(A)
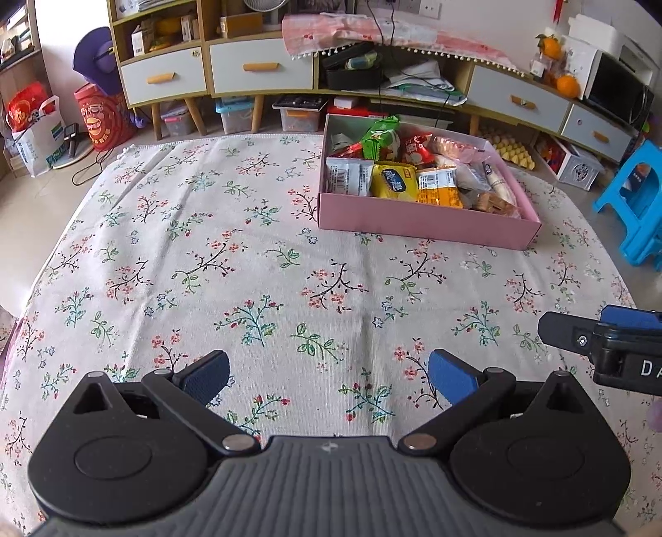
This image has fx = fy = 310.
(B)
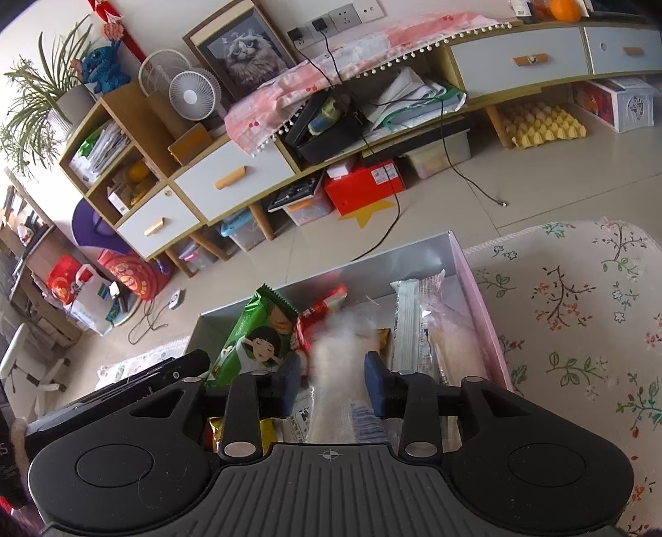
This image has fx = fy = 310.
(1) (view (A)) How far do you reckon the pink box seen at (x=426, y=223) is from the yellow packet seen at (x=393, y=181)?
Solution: Approximately 6.3 centimeters
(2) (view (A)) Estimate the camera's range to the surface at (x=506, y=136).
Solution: Approximately 114.2 centimeters
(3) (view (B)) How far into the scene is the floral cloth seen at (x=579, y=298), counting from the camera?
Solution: Approximately 17.0 centimeters
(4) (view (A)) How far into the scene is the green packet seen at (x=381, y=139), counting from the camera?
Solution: Approximately 32.9 centimeters
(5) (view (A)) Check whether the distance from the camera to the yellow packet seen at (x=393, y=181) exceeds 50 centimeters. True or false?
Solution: False
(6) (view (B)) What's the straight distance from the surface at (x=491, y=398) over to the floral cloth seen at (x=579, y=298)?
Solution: Approximately 16.4 centimeters
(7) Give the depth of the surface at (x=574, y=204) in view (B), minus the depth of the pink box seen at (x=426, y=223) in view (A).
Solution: 27.2 centimeters
